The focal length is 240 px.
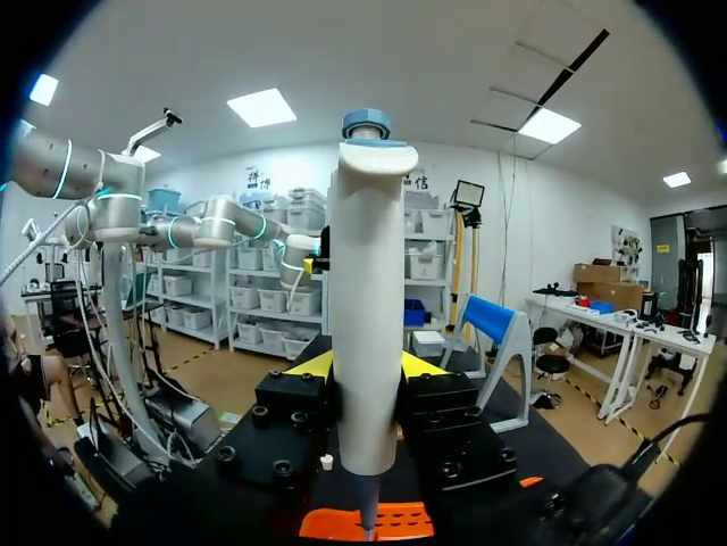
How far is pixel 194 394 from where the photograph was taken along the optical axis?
4.418 feet

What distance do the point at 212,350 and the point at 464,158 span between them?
383.9 cm

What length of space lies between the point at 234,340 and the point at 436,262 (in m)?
2.373

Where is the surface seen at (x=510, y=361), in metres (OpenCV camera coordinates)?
(1.725, 1.159, 2.373)

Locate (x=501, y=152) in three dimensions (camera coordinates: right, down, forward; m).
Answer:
(1.780, -1.504, 2.597)

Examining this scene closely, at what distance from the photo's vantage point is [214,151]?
2.706 m

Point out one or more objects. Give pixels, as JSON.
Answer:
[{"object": "blue cap", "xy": [366, 118]}]

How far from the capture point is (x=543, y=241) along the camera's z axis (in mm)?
2571

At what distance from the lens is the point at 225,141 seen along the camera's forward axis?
2.482 metres

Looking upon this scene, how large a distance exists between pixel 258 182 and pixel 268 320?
1787 mm

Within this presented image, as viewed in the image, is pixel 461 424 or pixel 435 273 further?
pixel 435 273

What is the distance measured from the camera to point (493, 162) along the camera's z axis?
260.9 cm

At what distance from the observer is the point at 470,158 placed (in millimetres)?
2632

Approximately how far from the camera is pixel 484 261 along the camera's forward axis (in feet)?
8.597

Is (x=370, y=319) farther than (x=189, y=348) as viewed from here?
No

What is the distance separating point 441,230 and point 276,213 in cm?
162.5

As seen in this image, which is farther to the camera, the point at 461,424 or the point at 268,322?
the point at 268,322

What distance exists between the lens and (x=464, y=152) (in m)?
2.637
